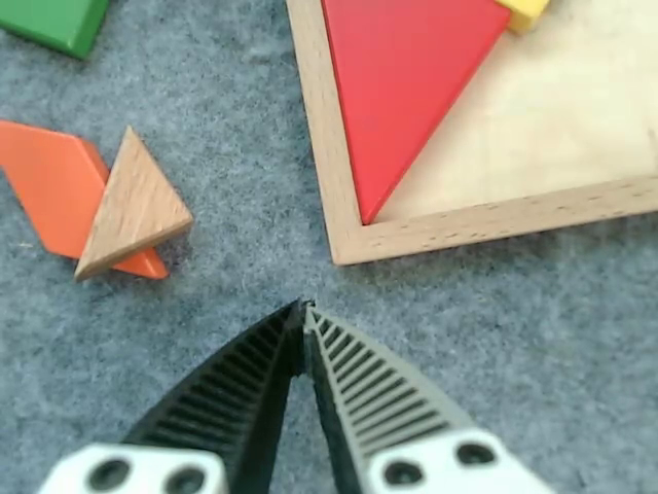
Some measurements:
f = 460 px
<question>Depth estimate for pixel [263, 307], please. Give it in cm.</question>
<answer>13.7 centimetres</answer>
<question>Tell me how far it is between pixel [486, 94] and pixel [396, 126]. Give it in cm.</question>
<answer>2.8 centimetres</answer>
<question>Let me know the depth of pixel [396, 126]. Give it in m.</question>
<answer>0.124 metres</answer>
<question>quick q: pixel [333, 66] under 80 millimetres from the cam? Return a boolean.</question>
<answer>False</answer>
